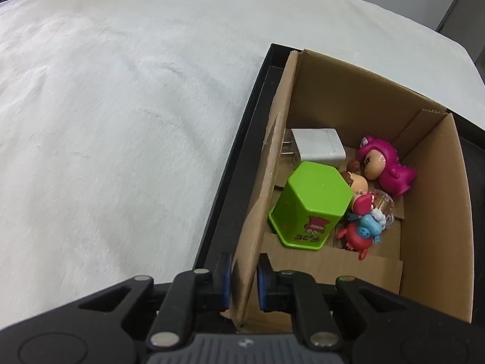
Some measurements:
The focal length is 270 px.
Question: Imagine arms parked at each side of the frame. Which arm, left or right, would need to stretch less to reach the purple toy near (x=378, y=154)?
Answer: Right

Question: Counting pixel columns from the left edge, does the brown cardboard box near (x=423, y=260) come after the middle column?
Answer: Yes

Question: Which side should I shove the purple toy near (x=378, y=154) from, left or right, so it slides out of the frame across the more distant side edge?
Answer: Right

